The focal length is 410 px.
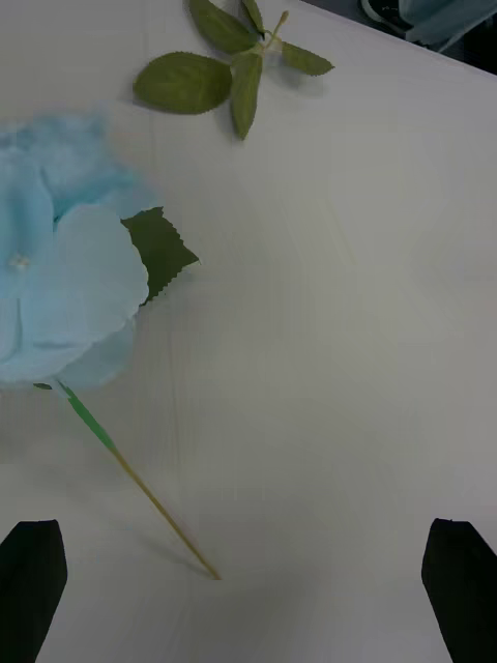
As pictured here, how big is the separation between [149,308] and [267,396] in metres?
0.10

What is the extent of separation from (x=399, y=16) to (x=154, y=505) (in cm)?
177.2

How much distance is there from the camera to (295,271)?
311 mm

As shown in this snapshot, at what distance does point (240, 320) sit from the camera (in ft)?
0.94

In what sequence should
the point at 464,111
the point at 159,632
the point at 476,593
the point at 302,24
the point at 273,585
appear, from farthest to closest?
the point at 464,111 → the point at 302,24 → the point at 273,585 → the point at 159,632 → the point at 476,593

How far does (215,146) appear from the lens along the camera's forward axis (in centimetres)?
28.8

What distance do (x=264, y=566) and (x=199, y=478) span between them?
0.08 m

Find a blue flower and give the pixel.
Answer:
[62,279]

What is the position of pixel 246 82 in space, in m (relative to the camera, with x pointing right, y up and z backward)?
(0.000, 0.180, -0.290)

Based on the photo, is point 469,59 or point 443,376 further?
point 469,59

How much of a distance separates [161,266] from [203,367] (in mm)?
72

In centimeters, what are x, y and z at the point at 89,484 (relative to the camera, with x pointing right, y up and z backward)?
(-9.1, -8.9, -23.5)

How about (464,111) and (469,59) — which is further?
(469,59)

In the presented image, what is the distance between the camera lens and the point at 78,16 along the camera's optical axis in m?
0.25

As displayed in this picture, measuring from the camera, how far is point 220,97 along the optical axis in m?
0.29

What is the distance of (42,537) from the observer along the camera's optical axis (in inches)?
3.66

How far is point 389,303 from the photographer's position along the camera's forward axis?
1.163ft

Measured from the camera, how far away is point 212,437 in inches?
10.70
